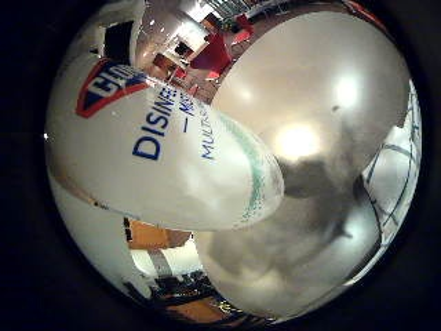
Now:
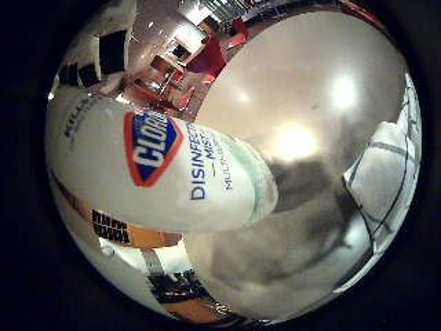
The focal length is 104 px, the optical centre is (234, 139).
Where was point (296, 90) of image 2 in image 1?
[312, 90]
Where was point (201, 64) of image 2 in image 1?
[205, 61]
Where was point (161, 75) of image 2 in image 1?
[164, 72]
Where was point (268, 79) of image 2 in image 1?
[281, 77]
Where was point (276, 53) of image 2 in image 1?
[287, 51]
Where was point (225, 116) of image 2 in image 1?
[237, 114]
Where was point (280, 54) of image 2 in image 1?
[292, 52]
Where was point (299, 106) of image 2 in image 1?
[316, 107]
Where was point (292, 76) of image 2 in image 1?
[307, 76]
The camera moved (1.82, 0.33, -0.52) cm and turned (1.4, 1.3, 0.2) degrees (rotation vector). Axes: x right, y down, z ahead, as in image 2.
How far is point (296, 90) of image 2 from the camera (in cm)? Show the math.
In image 1: (312, 90)
Lens distortion: too large to triangulate
Depth ≈ 12.3 cm
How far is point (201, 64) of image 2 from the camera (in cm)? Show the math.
In image 1: (205, 61)
Lens distortion: too large to triangulate
Depth ≈ 89.6 cm
